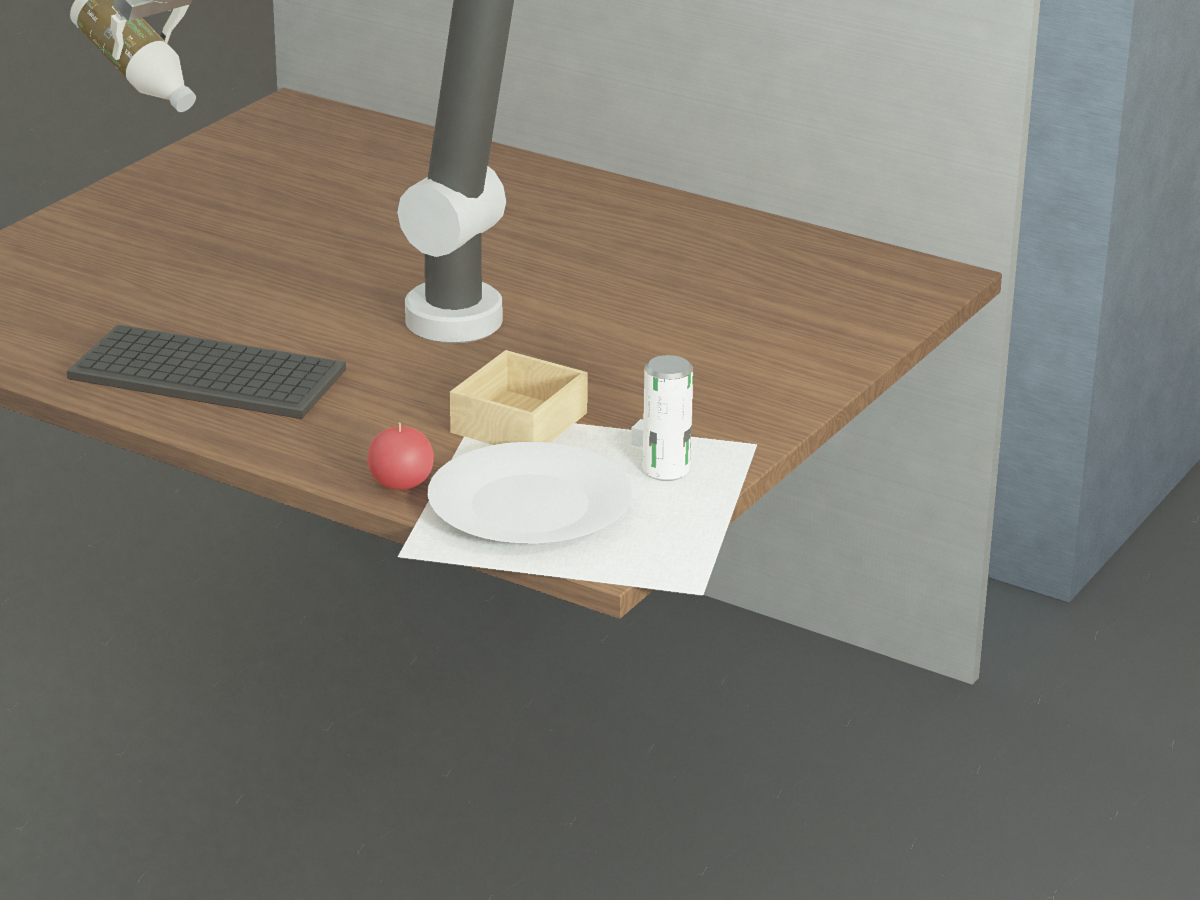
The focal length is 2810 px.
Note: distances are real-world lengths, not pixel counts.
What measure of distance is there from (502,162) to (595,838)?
3.139 feet

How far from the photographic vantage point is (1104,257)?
3.82 meters

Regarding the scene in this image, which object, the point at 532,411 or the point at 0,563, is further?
the point at 0,563

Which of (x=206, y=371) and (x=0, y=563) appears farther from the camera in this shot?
(x=0, y=563)

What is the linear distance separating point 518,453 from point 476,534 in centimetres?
19.0

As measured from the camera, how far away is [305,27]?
13.337ft

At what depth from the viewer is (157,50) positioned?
3.52m

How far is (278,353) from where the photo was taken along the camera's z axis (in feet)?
10.98

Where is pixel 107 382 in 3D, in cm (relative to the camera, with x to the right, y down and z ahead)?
(-57.8, -7.9, 330.0)

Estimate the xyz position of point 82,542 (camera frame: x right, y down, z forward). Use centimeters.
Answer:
(-77.5, 13.9, 421.3)

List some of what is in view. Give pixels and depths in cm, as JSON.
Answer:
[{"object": "plate", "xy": [530, 492], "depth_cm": 308.7}, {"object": "can", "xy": [667, 417], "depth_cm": 307.7}]

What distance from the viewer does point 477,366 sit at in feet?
11.02

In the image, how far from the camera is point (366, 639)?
398.8 cm

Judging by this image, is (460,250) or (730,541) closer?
(460,250)

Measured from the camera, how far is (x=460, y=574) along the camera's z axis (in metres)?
4.14

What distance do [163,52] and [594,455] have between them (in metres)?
0.83

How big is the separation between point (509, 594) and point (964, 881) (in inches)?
35.03

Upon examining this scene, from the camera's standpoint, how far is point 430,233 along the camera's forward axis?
11.008 feet
